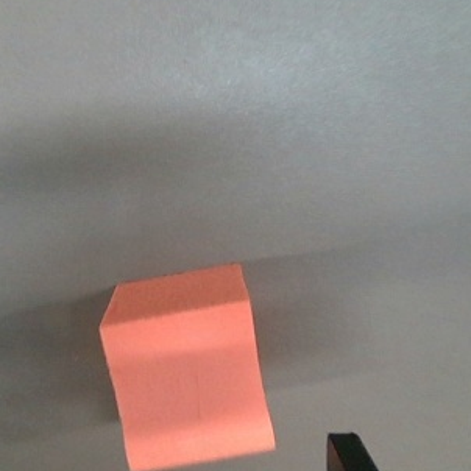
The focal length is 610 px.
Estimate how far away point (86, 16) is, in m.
0.267
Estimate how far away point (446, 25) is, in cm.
26.7
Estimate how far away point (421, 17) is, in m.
0.267
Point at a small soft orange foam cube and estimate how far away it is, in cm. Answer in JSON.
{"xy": [178, 336], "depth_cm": 23.3}
